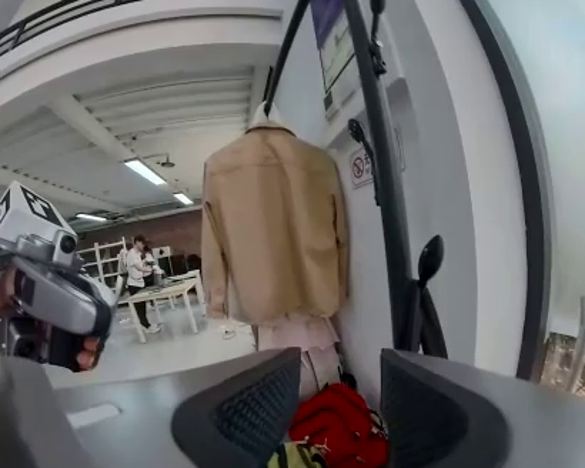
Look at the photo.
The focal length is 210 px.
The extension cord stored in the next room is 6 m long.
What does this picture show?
A wide-angle view from a gripper shows a tan jacket hanging on a dark rack by a white wall, with red fabric below it and people near a table in a bright room behind.

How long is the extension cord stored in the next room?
It is 6 m long.

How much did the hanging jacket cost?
The photo doesn't show the jacket's price, so I can't tell.

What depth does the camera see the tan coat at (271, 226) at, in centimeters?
approximately 79.5 cm

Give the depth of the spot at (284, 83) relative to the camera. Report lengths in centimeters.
approximately 133.8 cm

